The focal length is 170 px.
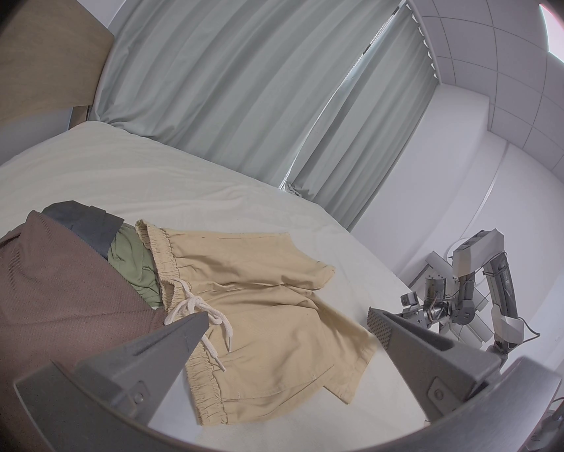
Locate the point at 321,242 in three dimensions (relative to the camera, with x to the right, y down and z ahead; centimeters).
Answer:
(18.8, 7.6, 80.3)

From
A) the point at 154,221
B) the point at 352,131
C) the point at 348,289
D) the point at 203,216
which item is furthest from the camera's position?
the point at 352,131

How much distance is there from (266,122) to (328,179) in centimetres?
89.1

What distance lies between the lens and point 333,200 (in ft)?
6.127

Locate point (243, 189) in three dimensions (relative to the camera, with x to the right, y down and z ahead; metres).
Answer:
(-0.199, -0.185, 0.856)

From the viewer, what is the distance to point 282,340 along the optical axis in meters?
0.256

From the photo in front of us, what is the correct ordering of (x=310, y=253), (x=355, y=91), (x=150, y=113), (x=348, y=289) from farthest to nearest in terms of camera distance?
(x=355, y=91)
(x=150, y=113)
(x=310, y=253)
(x=348, y=289)

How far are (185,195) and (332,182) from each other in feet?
4.990

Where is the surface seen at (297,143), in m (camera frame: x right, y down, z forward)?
(0.118, -0.650, 1.258)

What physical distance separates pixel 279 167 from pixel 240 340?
128.3 centimetres

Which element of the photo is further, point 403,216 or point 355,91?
point 403,216

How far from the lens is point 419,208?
5.846ft

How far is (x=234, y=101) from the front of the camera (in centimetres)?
89.7

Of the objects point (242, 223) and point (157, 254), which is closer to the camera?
point (157, 254)

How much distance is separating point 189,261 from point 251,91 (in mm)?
1112

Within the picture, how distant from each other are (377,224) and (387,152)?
3.034 ft

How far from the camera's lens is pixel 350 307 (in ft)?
1.447

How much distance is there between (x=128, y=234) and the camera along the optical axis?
21.4 centimetres

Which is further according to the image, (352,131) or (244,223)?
(352,131)

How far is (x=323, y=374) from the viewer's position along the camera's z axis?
22.1cm

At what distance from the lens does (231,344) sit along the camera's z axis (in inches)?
7.64

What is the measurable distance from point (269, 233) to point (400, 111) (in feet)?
6.861

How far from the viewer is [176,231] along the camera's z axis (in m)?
0.258
